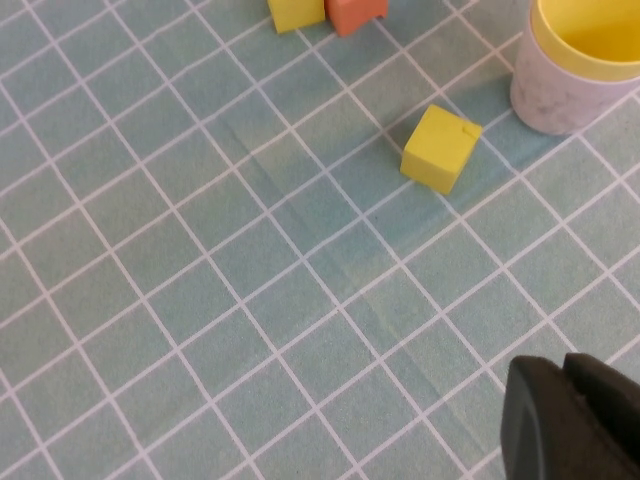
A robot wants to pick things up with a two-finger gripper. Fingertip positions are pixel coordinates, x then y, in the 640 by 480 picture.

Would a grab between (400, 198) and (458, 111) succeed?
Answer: No

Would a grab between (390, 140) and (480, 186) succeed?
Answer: Yes

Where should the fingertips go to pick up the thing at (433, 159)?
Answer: [[397, 138], [479, 178]]

